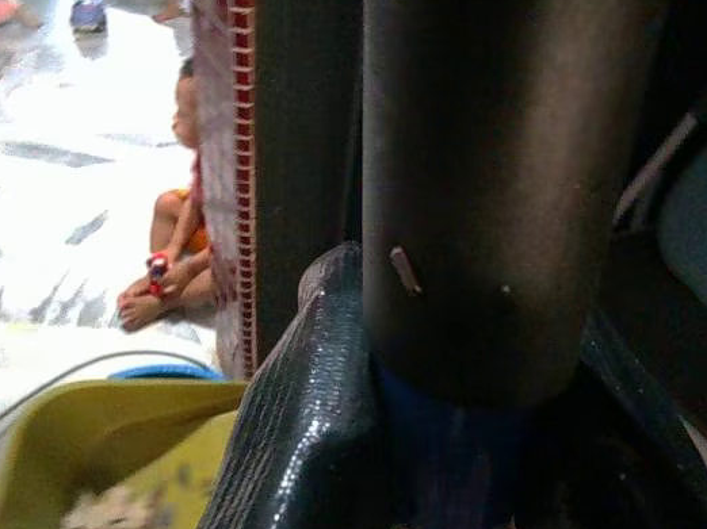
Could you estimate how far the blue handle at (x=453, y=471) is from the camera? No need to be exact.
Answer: 6 centimeters
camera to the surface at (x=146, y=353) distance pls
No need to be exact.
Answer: 109 centimeters
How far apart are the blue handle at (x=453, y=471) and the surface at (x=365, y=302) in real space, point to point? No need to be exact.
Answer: 2 centimeters
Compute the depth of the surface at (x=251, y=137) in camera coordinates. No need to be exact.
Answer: 61 centimeters
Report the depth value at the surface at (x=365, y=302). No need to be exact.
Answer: 6 centimeters
